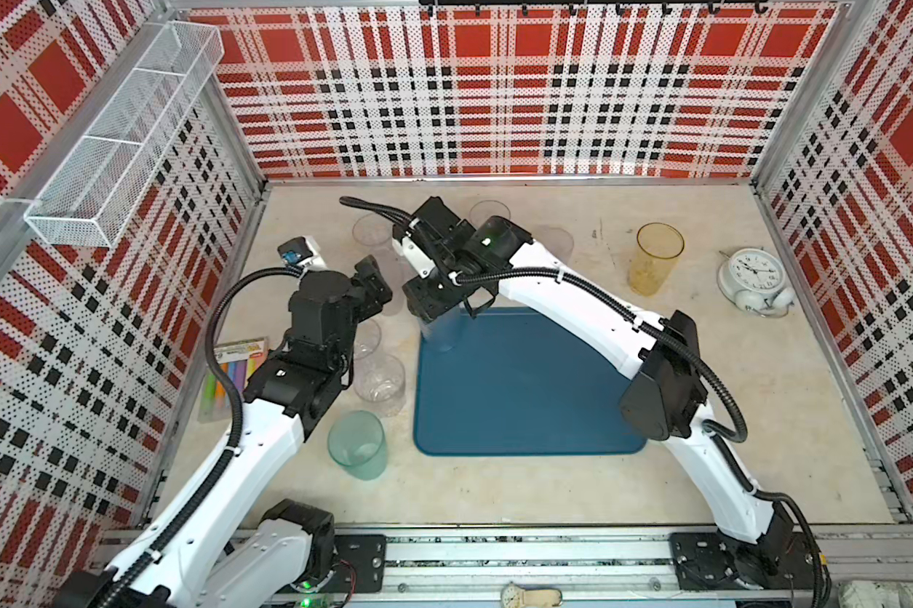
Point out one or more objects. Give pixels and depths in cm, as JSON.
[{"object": "yellow plastic cup", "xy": [657, 250], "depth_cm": 93.3}, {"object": "green textured plastic cup", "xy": [358, 446], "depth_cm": 84.9}, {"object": "teal plastic tray", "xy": [488, 382], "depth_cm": 91.1}, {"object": "white wire mesh basket", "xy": [103, 180], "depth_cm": 71.5}, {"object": "white alarm clock", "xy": [752, 279], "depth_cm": 100.9}]
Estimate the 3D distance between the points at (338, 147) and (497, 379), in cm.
64.8
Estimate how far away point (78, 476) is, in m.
0.733
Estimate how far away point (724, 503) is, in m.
0.624
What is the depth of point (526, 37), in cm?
100.2
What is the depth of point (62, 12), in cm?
71.4
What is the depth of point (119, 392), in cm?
81.8
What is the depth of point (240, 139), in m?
1.157
